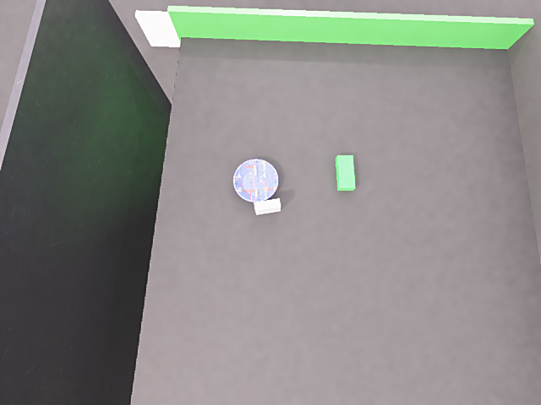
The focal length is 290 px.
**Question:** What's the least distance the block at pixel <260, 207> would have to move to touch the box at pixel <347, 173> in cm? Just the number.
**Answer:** 18

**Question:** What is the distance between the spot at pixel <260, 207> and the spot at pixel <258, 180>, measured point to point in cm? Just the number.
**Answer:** 11

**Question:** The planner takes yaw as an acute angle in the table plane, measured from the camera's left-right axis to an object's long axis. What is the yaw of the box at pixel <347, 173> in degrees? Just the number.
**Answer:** 89

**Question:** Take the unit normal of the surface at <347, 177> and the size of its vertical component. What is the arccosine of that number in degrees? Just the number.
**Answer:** 0

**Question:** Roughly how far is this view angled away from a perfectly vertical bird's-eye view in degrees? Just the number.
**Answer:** 13

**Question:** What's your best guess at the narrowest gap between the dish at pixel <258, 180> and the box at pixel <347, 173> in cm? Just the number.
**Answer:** 18

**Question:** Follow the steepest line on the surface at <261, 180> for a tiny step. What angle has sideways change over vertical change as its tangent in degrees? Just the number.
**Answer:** 90

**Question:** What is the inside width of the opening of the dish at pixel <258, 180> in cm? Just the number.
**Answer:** 12

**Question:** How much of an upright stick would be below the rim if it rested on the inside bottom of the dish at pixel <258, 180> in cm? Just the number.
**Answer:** 2

